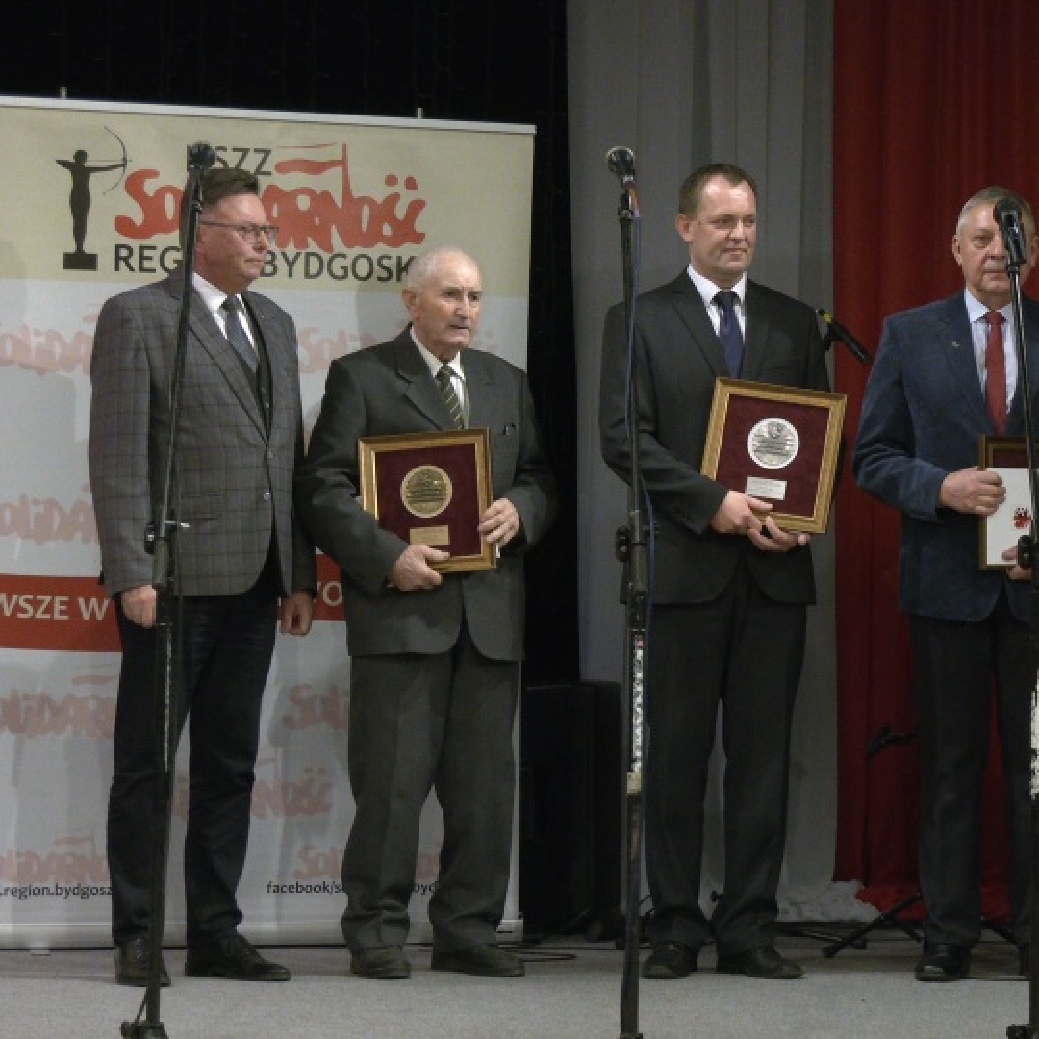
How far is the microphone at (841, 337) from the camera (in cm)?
503.1
